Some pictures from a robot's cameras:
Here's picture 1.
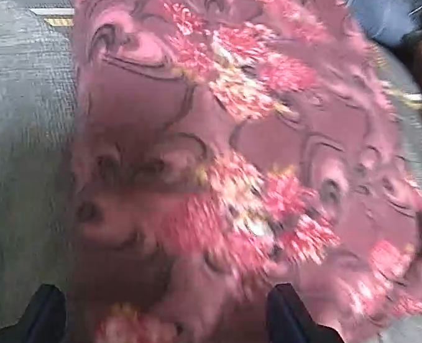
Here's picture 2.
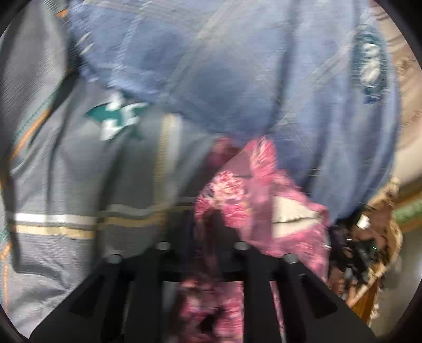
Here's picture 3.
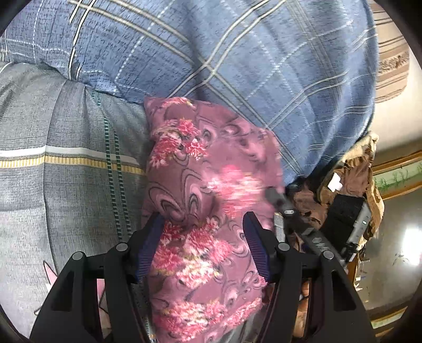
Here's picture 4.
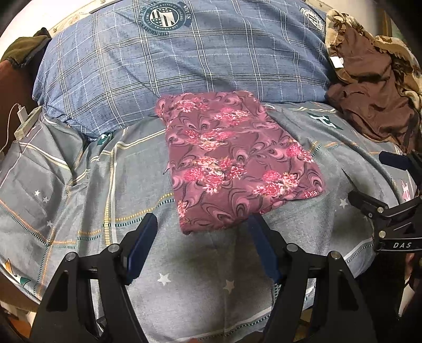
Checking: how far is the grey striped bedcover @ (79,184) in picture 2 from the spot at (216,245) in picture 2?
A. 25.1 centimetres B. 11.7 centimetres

B

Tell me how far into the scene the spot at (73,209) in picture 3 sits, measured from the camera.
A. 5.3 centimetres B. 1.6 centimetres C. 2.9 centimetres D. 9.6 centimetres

D

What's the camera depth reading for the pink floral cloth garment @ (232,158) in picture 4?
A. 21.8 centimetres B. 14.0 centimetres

A

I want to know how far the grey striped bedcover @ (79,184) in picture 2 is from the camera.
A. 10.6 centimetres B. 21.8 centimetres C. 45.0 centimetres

A

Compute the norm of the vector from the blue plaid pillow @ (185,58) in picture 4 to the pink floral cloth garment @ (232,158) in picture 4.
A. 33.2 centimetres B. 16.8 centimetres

A

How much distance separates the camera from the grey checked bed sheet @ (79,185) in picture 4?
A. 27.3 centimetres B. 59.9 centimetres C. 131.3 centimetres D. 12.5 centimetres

A

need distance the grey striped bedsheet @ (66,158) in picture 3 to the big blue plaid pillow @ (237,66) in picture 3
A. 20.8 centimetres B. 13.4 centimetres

A

